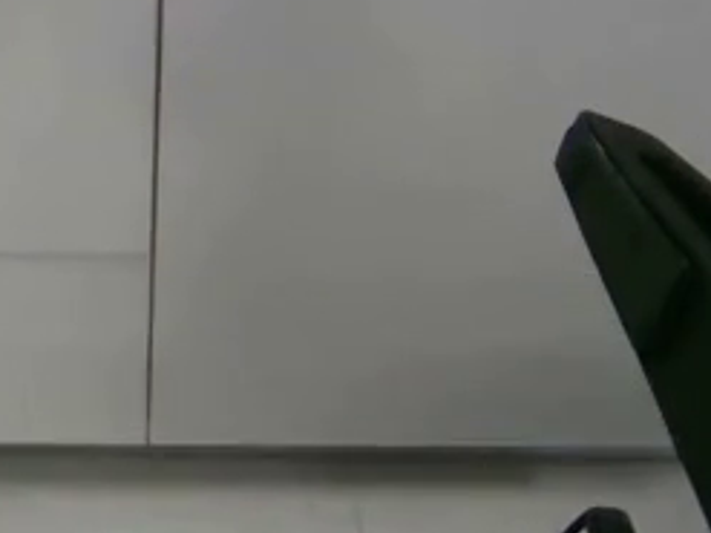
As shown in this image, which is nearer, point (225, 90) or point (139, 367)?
point (225, 90)

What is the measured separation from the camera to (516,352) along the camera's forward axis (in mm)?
649

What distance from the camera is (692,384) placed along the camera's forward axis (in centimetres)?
11.4

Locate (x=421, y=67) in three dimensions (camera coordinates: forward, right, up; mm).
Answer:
(459, 29, 94)

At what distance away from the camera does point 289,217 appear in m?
0.52

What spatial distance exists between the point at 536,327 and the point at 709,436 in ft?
1.73

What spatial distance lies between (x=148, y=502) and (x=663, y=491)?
422 millimetres

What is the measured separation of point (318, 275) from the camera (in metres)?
0.56

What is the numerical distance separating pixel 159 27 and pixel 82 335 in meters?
0.23

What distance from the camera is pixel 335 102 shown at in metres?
0.47

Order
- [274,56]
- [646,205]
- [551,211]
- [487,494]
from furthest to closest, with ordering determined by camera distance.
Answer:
[487,494] > [551,211] > [274,56] > [646,205]

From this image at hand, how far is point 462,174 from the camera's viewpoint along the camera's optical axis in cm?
51.8

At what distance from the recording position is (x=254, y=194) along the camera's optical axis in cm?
50.4

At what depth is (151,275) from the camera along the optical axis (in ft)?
1.77

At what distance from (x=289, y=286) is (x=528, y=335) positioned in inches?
6.48

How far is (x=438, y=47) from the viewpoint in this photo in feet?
1.48

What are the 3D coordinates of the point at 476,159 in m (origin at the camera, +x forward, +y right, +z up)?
(0.511, 0.059, 0.056)

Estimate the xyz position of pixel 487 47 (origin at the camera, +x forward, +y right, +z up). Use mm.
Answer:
(458, 59, 102)

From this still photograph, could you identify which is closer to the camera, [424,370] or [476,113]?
[476,113]

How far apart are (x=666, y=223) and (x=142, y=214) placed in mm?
412

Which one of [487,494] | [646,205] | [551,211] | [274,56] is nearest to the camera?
[646,205]

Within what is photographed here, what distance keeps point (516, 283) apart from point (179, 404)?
233 mm
